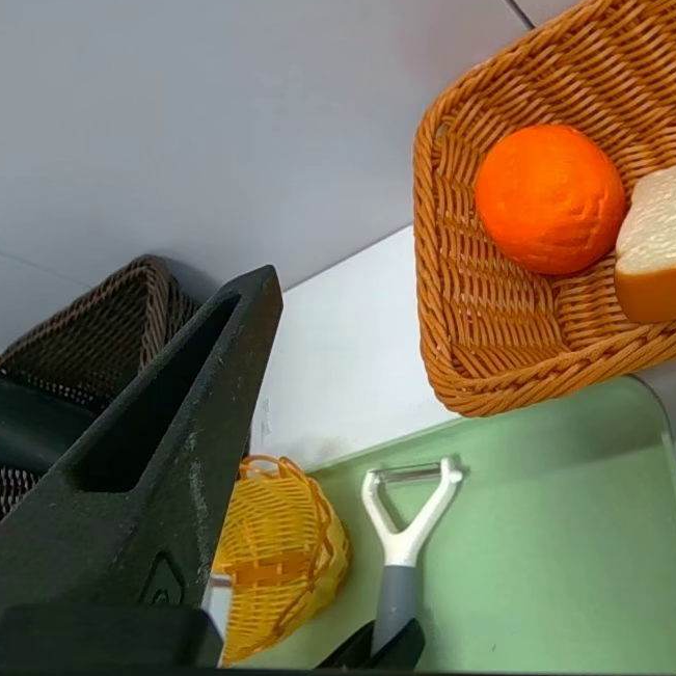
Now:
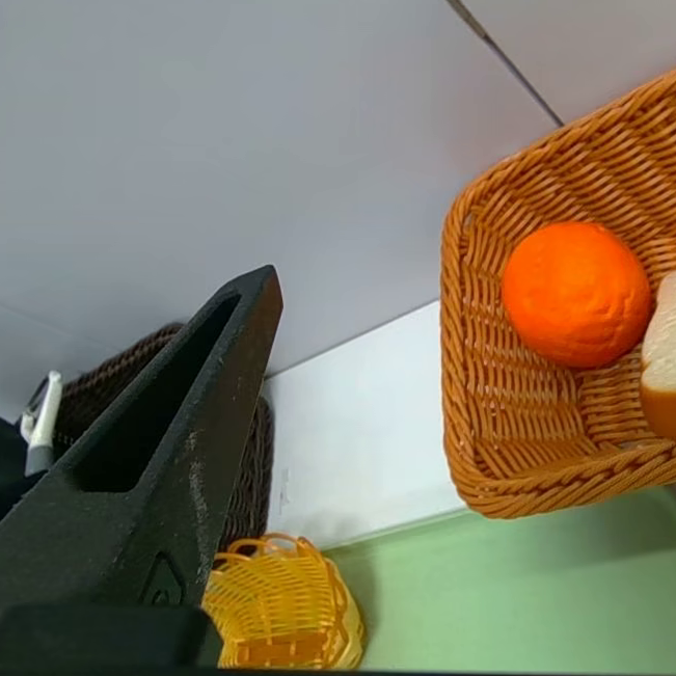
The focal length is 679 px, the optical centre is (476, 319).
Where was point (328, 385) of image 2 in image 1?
[309, 314]
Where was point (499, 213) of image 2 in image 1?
[471, 123]
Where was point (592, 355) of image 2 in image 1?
[567, 259]
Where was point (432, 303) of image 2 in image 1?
[406, 224]
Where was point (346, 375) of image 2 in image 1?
[323, 304]
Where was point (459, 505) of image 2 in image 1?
[437, 420]
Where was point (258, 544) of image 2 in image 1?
[240, 468]
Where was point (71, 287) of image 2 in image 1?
[34, 218]
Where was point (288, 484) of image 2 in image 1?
[269, 414]
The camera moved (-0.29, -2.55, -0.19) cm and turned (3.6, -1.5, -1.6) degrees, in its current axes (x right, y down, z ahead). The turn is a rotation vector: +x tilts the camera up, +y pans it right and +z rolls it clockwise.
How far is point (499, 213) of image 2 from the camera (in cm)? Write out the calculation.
Match in image 1: (471, 123)
Lens distortion: small
With the camera's turn undone = (471, 123) rotated by (-3.6, 1.5, 1.6) degrees = (494, 169)
Parallax in y = 169 − 213 = -44 px
Pixels from centre = 169 − 319 = -150 px
Depth = (focal length × move down − pixels from centre × move ahead) / parallax = (679 × (-2.55) − (-150) × (-0.19)) / (-44) = (-1731.45 − 28.5) / (-44) = -1759.95 / (-44) = 40.0 cm
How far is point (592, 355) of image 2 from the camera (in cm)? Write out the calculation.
Match in image 1: (567, 259)
Lens distortion: small
With the camera's turn undone = (567, 259) rotated by (-3.6, 1.5, 1.6) degrees = (586, 304)
Parallax in y = 304 − 355 = -51 px
Pixels from centre = 304 − 319 = -15 px
Depth = (focal length × move down − pixels from centre × move ahead) / parallax = (679 × (-2.55) − (-15) × (-0.19)) / (-51) = (-1731.45 − 2.85) / (-51) = -1734.3 / (-51) = 34.0 cm
